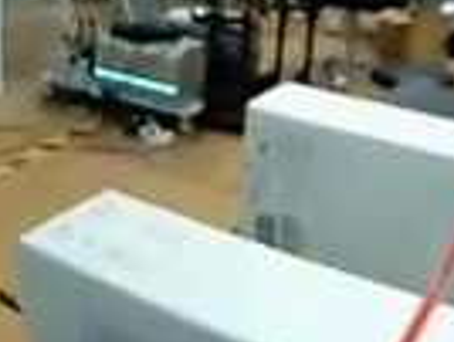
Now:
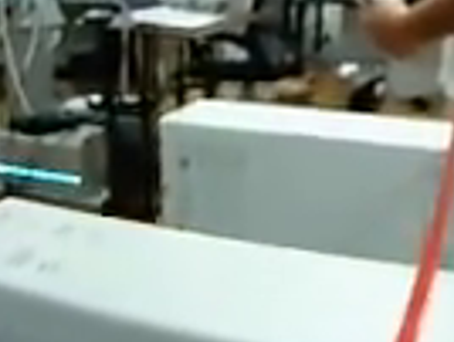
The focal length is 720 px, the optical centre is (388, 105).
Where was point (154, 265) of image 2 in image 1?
[217, 271]
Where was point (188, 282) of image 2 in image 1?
[241, 290]
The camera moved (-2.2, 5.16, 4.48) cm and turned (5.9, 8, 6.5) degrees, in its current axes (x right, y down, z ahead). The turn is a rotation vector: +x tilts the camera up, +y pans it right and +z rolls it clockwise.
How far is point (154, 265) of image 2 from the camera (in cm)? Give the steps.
In image 1: (217, 271)
Lens distortion: too large to triangulate
Depth by eye: about 19.8 cm
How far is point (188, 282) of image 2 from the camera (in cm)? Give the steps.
In image 1: (241, 290)
Lens distortion: too large to triangulate
Depth by eye: about 19.0 cm
